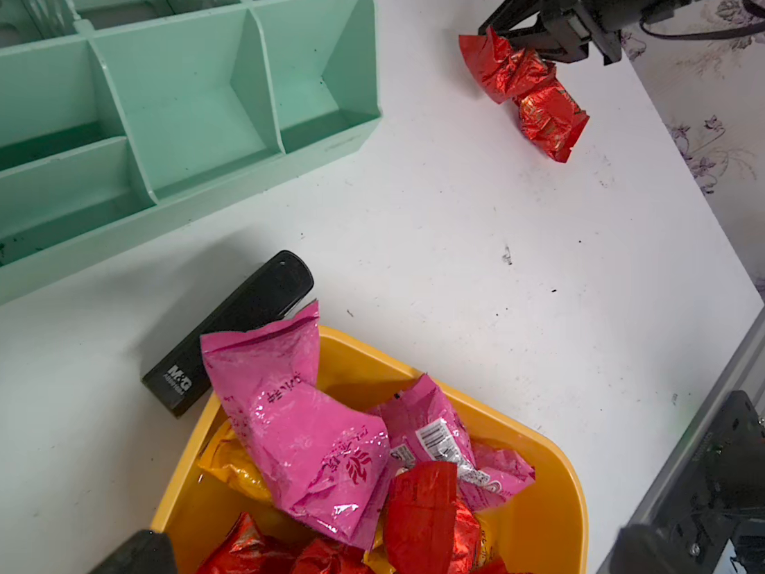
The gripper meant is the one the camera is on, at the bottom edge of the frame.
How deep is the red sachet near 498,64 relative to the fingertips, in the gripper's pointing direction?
381 millimeters
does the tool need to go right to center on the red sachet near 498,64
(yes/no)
yes
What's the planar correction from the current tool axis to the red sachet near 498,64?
right by 88 millimeters / up by 65 millimeters
